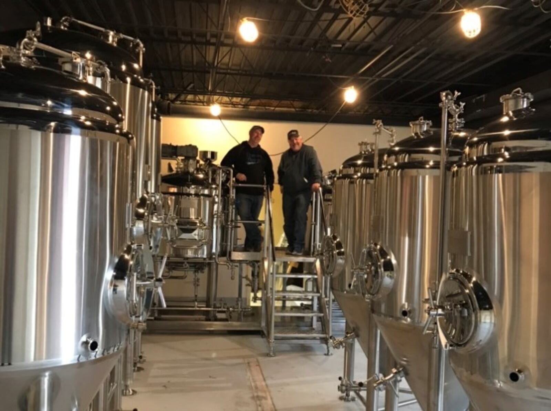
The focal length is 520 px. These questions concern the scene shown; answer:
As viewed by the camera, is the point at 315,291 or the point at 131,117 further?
the point at 315,291

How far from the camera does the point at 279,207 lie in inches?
354

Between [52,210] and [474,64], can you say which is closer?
[52,210]

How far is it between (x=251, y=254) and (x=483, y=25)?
3.57m

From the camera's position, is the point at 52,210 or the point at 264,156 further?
the point at 264,156

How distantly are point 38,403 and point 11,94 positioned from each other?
892 millimetres

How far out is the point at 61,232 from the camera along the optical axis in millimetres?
1507

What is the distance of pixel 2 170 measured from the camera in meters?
1.40

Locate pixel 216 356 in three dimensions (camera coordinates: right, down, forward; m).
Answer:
(-0.59, 1.50, 5.15)

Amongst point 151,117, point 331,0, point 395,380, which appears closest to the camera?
point 395,380

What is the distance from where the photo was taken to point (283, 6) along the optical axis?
5.30 m

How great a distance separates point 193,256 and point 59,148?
4.35 metres

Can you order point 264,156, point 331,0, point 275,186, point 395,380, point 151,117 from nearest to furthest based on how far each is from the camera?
point 395,380, point 151,117, point 331,0, point 264,156, point 275,186

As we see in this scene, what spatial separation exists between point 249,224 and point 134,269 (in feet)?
14.9

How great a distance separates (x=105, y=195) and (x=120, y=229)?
0.15 m

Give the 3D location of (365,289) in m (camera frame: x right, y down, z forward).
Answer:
(0.47, 0.44, 2.71)

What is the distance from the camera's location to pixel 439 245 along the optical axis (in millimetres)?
2014

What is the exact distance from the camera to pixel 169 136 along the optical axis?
28.8ft

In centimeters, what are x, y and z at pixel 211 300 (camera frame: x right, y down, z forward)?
(-81, 120, 654)

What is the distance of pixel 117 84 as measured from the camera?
2828mm

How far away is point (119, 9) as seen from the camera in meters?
5.79

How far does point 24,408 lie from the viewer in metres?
1.49

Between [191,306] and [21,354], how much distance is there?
19.6 ft
